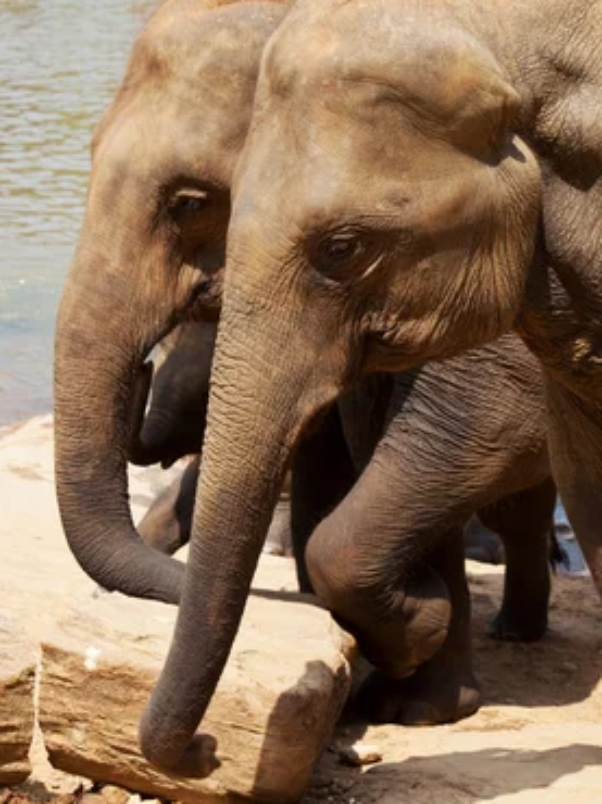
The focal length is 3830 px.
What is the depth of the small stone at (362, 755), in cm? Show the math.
Endpoints: (337, 755), (383, 755)
Physical size ≈ 9.0 cm
Size in pixels = 383 - 337 = 46 px
Depth = focal length * physical size / size in pixels = 3830 * 9.0 / 46 = 749.3 cm
